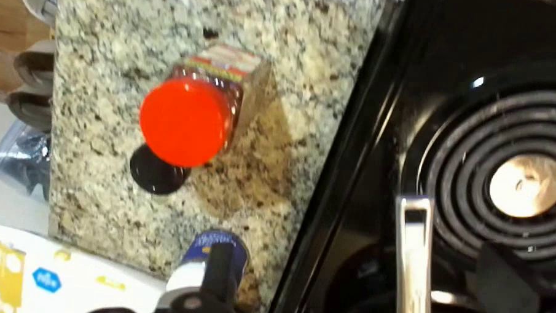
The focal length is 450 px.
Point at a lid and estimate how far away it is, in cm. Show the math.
Location: (185, 109)
Endpoints: (139, 122), (230, 122)
Apparent size = 230 - 139 = 91 px
True size: about 5.7 cm
Depth = focal length * true size / apparent size = 450 * 5.7 / 91 = 28.2 cm
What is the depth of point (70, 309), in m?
0.511
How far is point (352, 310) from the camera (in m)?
0.443
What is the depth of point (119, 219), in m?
0.505
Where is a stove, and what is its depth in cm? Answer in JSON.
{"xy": [501, 123], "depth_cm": 33.6}
